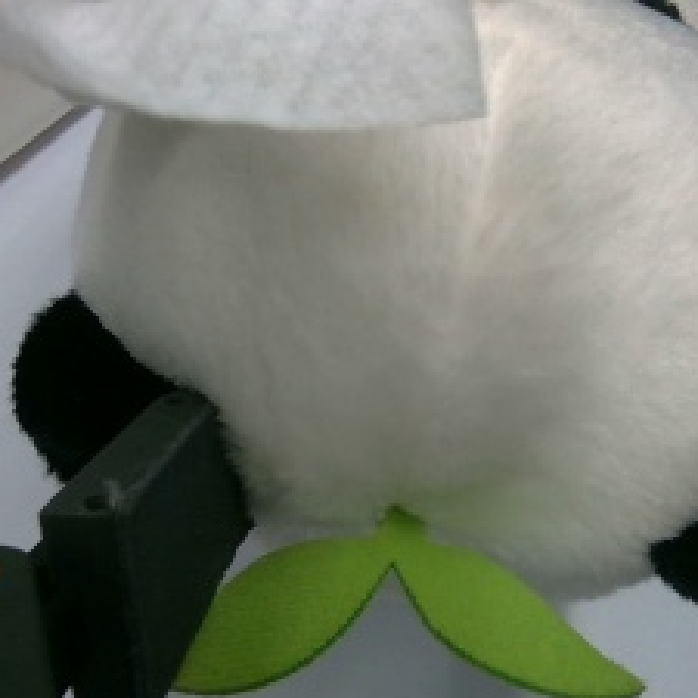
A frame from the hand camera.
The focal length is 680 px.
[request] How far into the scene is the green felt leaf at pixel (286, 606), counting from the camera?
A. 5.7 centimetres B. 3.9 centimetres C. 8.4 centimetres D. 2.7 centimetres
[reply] C
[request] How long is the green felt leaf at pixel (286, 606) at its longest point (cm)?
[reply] 2.5 centimetres.
